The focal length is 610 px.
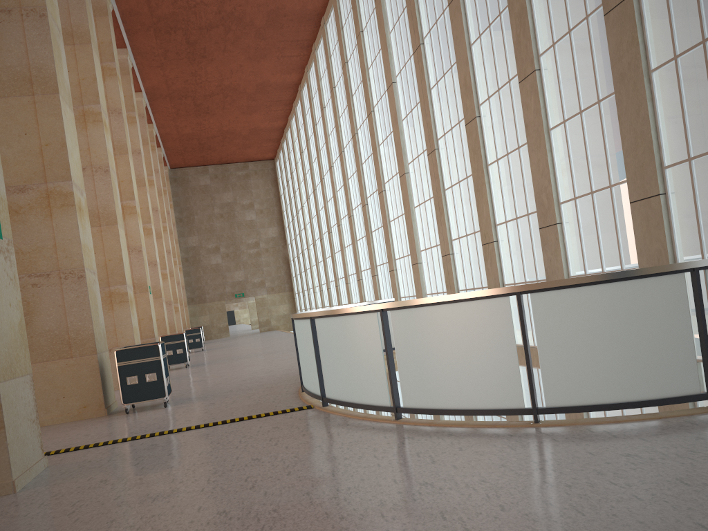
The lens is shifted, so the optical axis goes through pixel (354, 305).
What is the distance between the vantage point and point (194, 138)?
51751 mm

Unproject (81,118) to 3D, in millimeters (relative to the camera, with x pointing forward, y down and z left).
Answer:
(20708, -6331, 9209)

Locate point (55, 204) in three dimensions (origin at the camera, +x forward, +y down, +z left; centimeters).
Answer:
(1432, -237, 698)

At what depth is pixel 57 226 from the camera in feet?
47.0

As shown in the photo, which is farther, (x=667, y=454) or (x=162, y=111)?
(x=162, y=111)

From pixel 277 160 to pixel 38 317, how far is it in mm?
49147

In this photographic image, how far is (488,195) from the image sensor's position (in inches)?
670

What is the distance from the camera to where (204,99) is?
43.1 meters

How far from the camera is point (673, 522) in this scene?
170 inches

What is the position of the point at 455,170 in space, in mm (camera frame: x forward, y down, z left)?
(19216, -4246, -3203)

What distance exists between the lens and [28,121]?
14.3 metres

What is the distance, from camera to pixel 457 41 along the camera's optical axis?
57.4 feet

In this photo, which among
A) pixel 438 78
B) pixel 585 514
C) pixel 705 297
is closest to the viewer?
pixel 585 514

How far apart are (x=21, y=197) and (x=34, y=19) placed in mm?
4191

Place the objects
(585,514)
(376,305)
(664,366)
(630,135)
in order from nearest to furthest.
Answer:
(585,514) → (664,366) → (376,305) → (630,135)

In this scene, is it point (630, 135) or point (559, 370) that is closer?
point (559, 370)

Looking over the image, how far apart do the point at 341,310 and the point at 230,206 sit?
178 feet

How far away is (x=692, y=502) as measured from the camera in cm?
461

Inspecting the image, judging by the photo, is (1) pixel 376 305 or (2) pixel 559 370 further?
(1) pixel 376 305

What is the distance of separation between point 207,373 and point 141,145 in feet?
59.3

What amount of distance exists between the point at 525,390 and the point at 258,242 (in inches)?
1913

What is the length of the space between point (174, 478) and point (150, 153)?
3656cm

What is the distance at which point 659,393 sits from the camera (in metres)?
7.24
